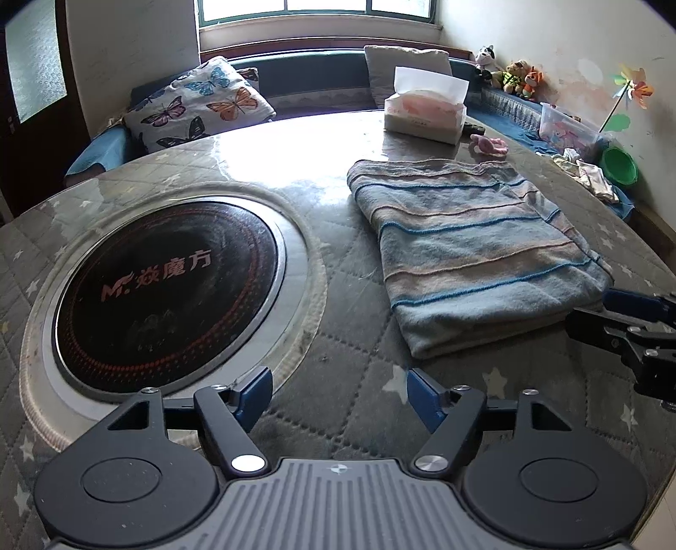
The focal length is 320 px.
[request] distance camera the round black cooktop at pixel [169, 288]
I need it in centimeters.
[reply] 23 cm
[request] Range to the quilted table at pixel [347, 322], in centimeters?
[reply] 21 cm
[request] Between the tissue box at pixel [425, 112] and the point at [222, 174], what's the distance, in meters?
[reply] 0.31 m
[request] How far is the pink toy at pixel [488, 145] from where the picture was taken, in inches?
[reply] 16 in
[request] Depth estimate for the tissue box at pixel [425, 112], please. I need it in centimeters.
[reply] 41 cm
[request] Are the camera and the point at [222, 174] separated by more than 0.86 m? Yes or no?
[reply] no
